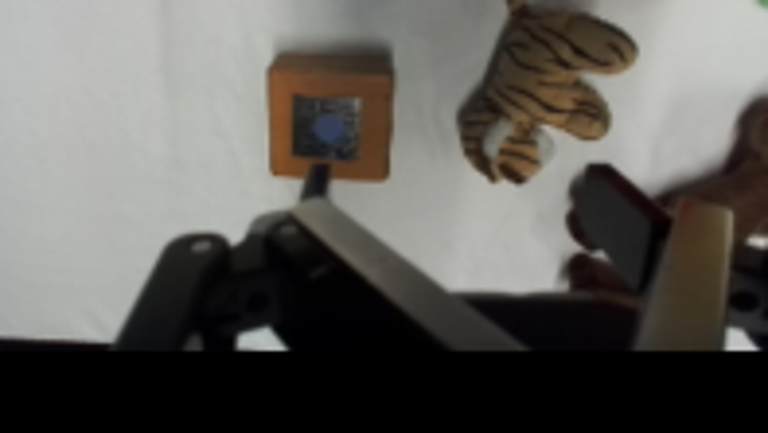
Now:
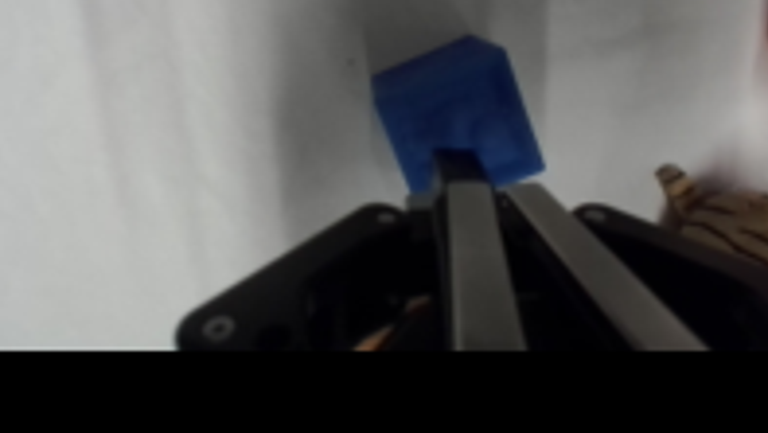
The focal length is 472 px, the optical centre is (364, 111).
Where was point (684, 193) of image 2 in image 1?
[519, 8]
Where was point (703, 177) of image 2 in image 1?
[537, 2]
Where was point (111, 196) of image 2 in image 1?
out of view
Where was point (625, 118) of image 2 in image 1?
out of view
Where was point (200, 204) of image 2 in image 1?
out of view
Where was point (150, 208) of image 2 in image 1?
out of view
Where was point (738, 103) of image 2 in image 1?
out of view
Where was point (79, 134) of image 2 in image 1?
out of view
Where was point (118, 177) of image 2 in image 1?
out of view
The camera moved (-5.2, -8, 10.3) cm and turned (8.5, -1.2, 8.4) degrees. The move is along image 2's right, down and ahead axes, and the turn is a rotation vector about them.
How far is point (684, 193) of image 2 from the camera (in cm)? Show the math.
Match in image 1: (519, 8)
Lens distortion: small
With the camera's turn undone = (519, 8) rotated by (-8.5, 1.2, -8.4) degrees = (515, 57)
Parallax in x = 515 - 684 = -169 px
Pixels from centre = 515 - 364 = 151 px
Depth = (focal length * move right - pixels from centre * move ahead) / parallax = (472 * (-5.2) - 151 * 10.3) / (-169) = (-2454.4 - 1555.3) / (-169) = -4009.7 / (-169) = 23.7 cm
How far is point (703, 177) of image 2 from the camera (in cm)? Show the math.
Match in image 1: (537, 2)
Lens distortion: small
With the camera's turn undone = (537, 2) rotated by (-8.5, 1.2, -8.4) degrees = (531, 49)
Parallax in x = 531 - 703 = -172 px
Pixels from centre = 531 - 364 = 167 px
Depth = (focal length * move right - pixels from centre * move ahead) / parallax = (472 * (-5.2) - 167 * 10.3) / (-172) = (-2454.4 - 1720.1) / (-172) = -4174.5 / (-172) = 24.3 cm
